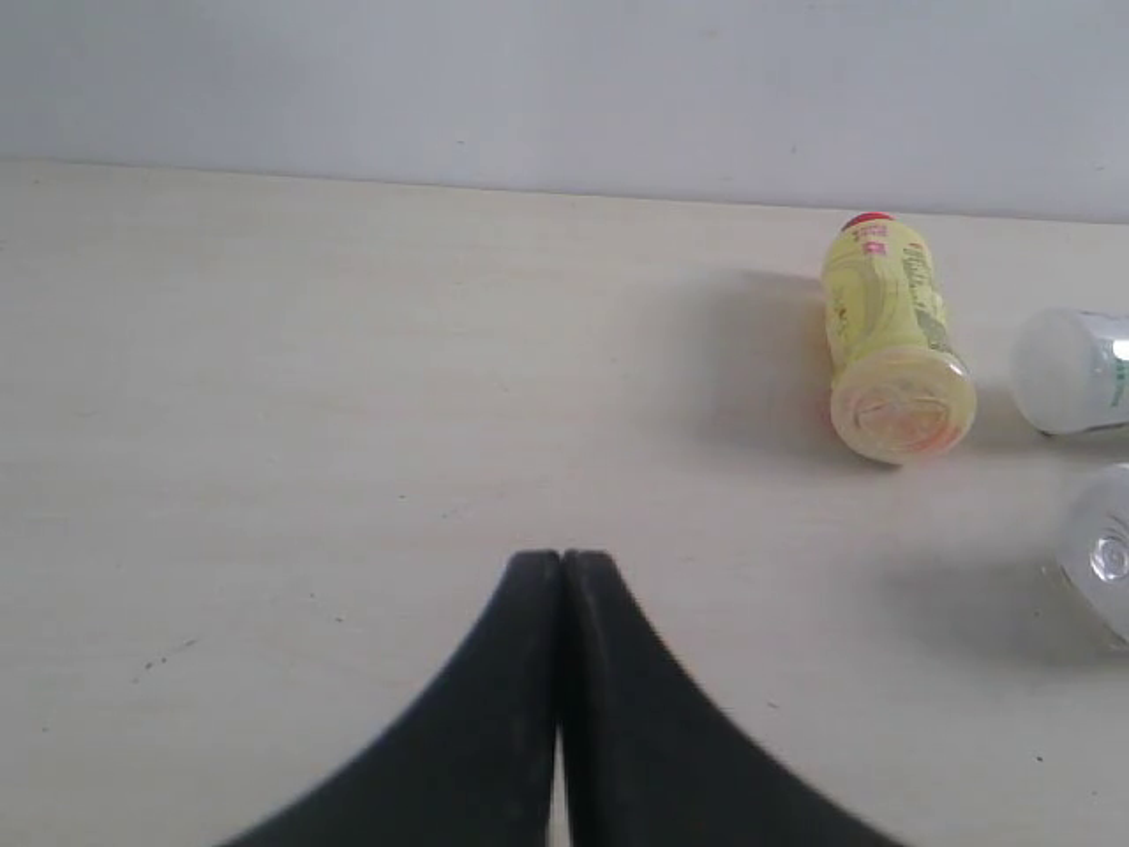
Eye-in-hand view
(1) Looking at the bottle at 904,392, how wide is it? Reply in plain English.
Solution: The bottle at 904,392 is roughly 0.056m across.
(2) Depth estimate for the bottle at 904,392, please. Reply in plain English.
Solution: The range from the camera to the bottle at 904,392 is 0.381m.
